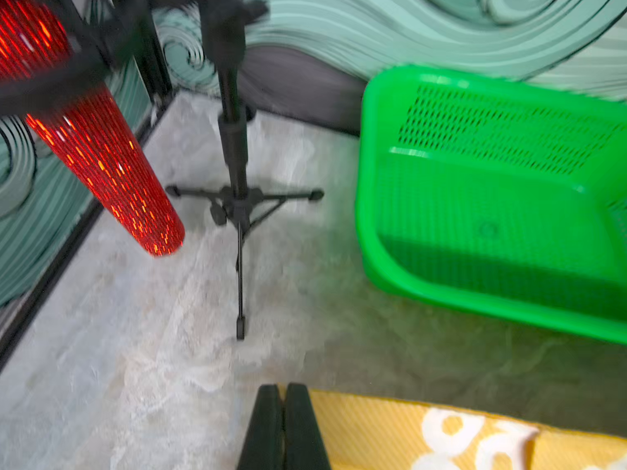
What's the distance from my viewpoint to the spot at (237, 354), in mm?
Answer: From the viewpoint of this photo, the spot at (237, 354) is 268 millimeters away.
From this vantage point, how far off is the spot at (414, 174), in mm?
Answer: Looking through the camera, the spot at (414, 174) is about 384 millimeters away.
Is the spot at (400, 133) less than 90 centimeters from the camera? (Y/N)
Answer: Y.
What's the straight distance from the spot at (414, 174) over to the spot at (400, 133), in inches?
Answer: In the real scene, the spot at (414, 174) and the spot at (400, 133) are separated by 2.1 inches, point to point.
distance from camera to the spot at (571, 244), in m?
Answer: The spot at (571, 244) has a depth from the camera of 0.376 meters.
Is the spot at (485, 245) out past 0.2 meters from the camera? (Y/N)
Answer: Y.
